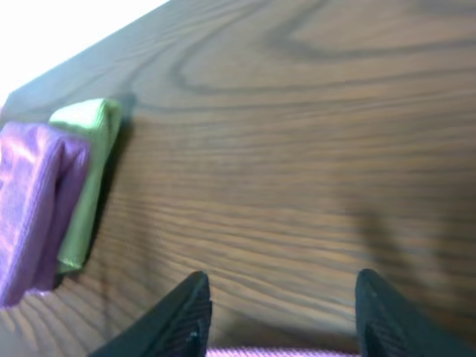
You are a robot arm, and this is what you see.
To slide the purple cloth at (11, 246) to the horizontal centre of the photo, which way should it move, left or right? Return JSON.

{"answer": "right"}

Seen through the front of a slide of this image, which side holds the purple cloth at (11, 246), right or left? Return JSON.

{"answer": "left"}

